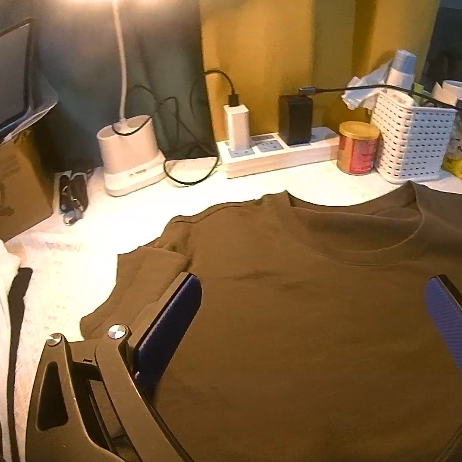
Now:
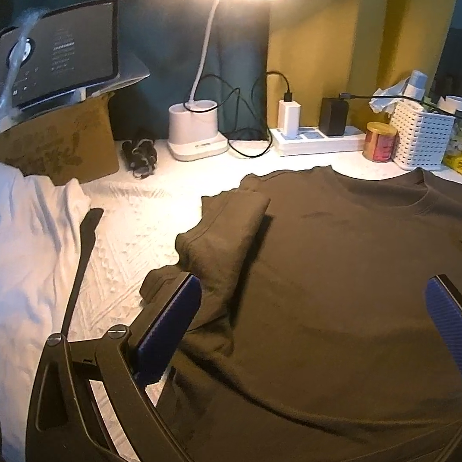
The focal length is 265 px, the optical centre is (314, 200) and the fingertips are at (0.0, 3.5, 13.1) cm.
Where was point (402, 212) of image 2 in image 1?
[385, 256]
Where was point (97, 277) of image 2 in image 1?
[26, 356]
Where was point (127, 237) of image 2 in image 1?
[50, 308]
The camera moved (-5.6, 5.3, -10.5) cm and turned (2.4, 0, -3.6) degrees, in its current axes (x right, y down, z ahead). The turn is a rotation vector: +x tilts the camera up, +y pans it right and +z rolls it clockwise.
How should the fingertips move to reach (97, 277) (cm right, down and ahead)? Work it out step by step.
Same point in image 1: (26, 356)
Lens distortion: too large to triangulate
Depth by eye ≈ 19.0 cm
Right of the camera ≈ -21.7 cm
Down from the camera ≈ 7.7 cm
Offset = (right, down, depth) - fingertips = (-21.7, 7.7, 19.0) - (0.0, 3.5, 13.1) = (-21.7, 4.2, 5.9) cm
Between the fingers? no
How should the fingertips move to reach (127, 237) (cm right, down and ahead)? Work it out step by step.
Same point in image 1: (50, 308)
Lens distortion: too large to triangulate
Depth by eye ≈ 24.2 cm
Right of the camera ≈ -21.0 cm
Down from the camera ≈ 4.2 cm
Offset = (right, down, depth) - fingertips = (-21.0, 4.2, 24.2) - (0.0, 3.5, 13.1) = (-21.0, 0.7, 11.1) cm
Between the fingers? no
